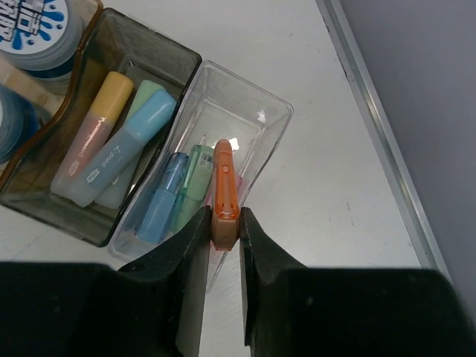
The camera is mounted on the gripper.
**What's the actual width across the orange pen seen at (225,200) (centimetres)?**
1.1

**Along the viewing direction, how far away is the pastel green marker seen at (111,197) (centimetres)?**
25.4

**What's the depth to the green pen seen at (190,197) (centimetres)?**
26.0

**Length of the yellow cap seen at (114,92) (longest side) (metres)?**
0.042

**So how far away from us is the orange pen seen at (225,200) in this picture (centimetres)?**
13.7

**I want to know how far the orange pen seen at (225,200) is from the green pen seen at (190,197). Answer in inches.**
5.1

